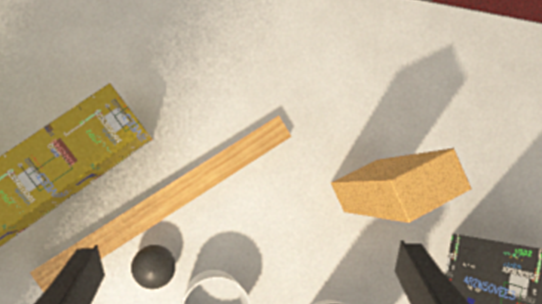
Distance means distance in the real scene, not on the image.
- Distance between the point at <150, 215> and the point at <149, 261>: 4.4 cm
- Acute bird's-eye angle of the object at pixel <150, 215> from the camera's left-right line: 33°
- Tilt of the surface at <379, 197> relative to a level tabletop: 90°
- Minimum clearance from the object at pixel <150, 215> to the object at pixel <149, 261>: 1.2 cm
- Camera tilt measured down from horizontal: 77°
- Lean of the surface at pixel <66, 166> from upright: 90°
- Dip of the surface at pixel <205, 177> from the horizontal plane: 0°
